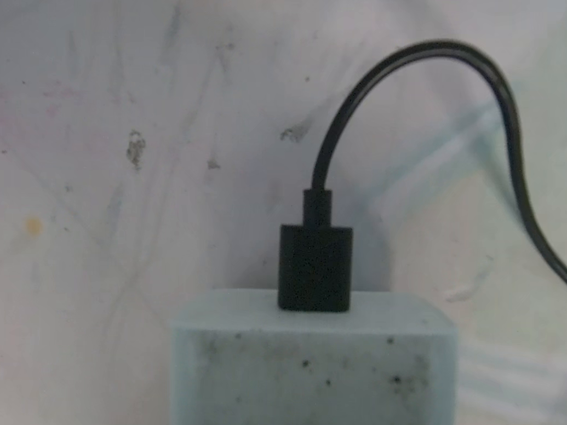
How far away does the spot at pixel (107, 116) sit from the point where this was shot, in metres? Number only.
0.102
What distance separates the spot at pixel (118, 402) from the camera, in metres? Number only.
0.101
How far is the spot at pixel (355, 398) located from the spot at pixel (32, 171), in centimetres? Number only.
9.8
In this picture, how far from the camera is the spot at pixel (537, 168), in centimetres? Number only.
9.4
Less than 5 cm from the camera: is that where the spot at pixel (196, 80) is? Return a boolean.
False
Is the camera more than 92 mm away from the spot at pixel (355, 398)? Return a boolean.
False
